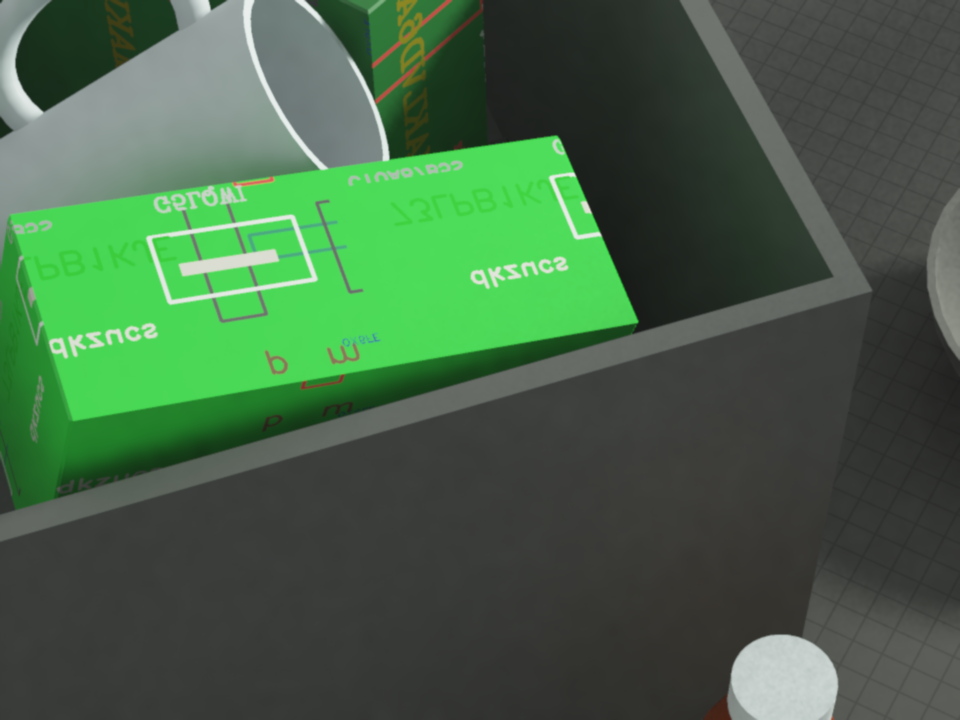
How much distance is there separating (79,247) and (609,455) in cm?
16.0

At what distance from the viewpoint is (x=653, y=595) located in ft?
2.697

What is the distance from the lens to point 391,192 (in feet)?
2.423

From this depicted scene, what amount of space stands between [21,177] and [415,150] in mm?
135

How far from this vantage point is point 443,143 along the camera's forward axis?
85.6 centimetres

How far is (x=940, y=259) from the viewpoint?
0.970 metres

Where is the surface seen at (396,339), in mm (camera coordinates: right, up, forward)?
(-22, 5, 712)

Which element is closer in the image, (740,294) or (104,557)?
(104,557)

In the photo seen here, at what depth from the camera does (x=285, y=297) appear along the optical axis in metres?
0.711

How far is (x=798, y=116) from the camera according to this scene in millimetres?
1063

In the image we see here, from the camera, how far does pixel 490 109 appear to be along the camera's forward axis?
1058 millimetres

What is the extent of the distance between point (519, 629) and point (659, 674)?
7.5 centimetres

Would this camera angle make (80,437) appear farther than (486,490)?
No

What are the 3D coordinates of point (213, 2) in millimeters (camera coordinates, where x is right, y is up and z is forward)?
(-83, 112, 832)

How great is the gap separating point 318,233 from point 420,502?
0.079 meters

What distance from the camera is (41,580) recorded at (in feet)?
2.297
